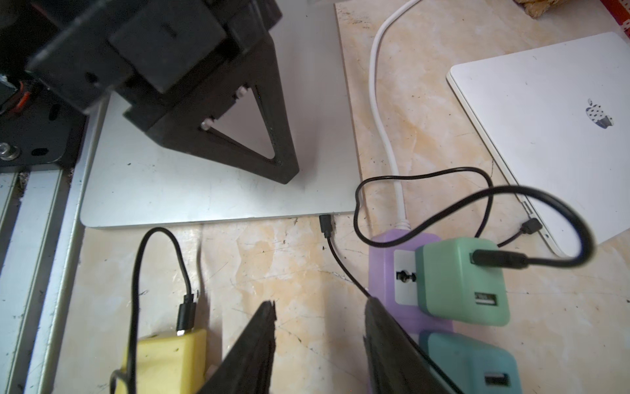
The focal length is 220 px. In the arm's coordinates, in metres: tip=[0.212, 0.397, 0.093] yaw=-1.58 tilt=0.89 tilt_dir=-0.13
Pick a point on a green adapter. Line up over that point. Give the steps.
Green adapter: pixel (460, 288)
Spot straight below the gripper: (302, 310)
Error right in the picture ≈ 0.074 m
Error up in the picture ≈ 0.013 m
Picture right, in the arm's axes = (cos(yaw), sin(yaw)) = (cos(-1.58), sin(-1.58)) = (-0.009, -1.000)
Picture up, in the arm's axes = (-sin(yaw), cos(yaw)) = (1.000, -0.009)
Move = error right · picture right + error up · picture up = 0.074 · (-0.009, -1.000) + 0.013 · (1.000, -0.009) = (0.012, -0.074) m
New position = tip + move = (0.212, 0.397) + (0.012, -0.074) = (0.224, 0.323) m
Length of the move = √(0.012² + (-0.074)²) = 0.075 m
Already lined up (within 0.02 m)? 0.075 ≥ 0.02, so no
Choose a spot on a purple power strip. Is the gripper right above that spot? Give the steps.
Purple power strip: pixel (416, 322)
Spot straight below the gripper: (302, 310)
Error right in the picture ≈ 0.073 m
Error up in the picture ≈ -0.005 m
Picture right, in the arm's axes = (cos(yaw), sin(yaw)) = (cos(-1.58), sin(-1.58)) = (-0.009, -1.000)
Picture up, in the arm's axes = (-sin(yaw), cos(yaw)) = (1.000, -0.009)
Move = error right · picture right + error up · picture up = 0.073 · (-0.009, -1.000) + (-0.005) · (1.000, -0.009) = (-0.006, -0.073) m
New position = tip + move = (0.212, 0.397) + (-0.006, -0.073) = (0.206, 0.324) m
Length of the move = √((-0.006)² + (-0.073)²) = 0.073 m
Lined up (within 0.02 m)? 0.073 ≥ 0.02, so no
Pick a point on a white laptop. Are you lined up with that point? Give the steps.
White laptop: pixel (545, 100)
Spot straight below the gripper: (302, 310)
Error right in the picture ≈ 0.274 m
Error up in the picture ≈ 0.208 m
Picture right, in the arm's axes = (cos(yaw), sin(yaw)) = (cos(-1.58), sin(-1.58)) = (-0.009, -1.000)
Picture up, in the arm's axes = (-sin(yaw), cos(yaw)) = (1.000, -0.009)
Move = error right · picture right + error up · picture up = 0.274 · (-0.009, -1.000) + 0.208 · (1.000, -0.009) = (0.206, -0.276) m
New position = tip + move = (0.212, 0.397) + (0.206, -0.276) = (0.418, 0.121) m
Length of the move = √(0.206² + (-0.276)²) = 0.344 m
Lined up (within 0.02 m)? 0.344 ≥ 0.02, so no
